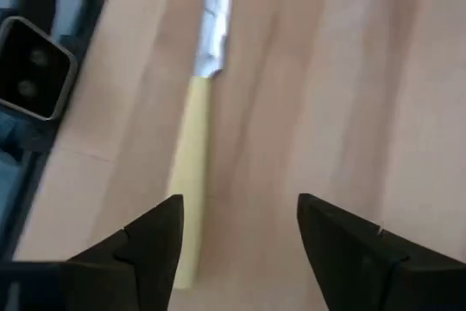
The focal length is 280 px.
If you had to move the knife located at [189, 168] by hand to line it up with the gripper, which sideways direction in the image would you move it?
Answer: right
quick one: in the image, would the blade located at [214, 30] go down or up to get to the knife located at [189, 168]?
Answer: down
